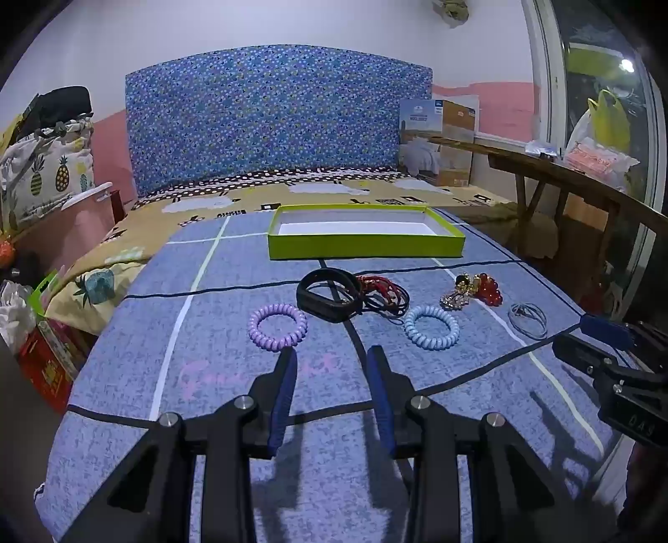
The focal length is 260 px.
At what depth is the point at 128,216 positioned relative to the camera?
0.870m

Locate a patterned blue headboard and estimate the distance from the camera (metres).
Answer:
[278,121], 1.219 metres

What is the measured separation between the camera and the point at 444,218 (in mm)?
508

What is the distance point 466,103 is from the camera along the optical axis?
120.4cm

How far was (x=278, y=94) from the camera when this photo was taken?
112.8 cm

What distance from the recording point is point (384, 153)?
1.502 m

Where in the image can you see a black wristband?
(330, 298)

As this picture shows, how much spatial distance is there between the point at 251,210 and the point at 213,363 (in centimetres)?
68.7

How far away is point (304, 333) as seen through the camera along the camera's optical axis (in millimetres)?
210

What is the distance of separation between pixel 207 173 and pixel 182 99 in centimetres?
50.3

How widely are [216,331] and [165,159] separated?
1453 mm

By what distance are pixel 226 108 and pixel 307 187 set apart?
719 millimetres

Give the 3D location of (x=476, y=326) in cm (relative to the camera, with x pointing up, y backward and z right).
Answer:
(-3.8, -21.8, 14.1)

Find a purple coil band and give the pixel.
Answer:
(277,327)

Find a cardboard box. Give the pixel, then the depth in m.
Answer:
[421,124], 1.205 m

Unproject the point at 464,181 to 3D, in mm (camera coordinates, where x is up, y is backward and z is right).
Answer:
(643, -1314, 808)

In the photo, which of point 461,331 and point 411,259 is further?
point 411,259

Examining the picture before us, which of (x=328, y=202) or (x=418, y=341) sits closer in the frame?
(x=418, y=341)

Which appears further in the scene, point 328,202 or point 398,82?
point 398,82

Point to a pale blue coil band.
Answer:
[432, 327]

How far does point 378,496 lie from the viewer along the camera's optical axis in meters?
0.099

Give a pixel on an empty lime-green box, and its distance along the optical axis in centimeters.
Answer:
(366, 245), 32.6 centimeters

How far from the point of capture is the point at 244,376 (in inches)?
6.73
